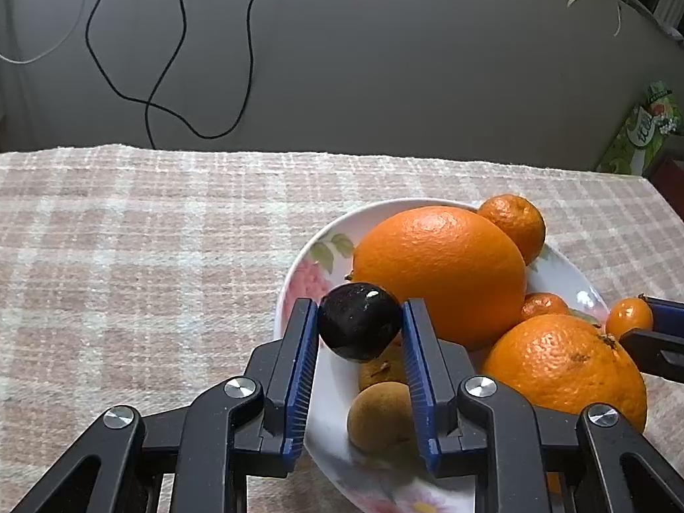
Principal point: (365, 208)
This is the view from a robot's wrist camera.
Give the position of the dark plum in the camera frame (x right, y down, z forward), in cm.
(0.0, 3.2, 11.1)
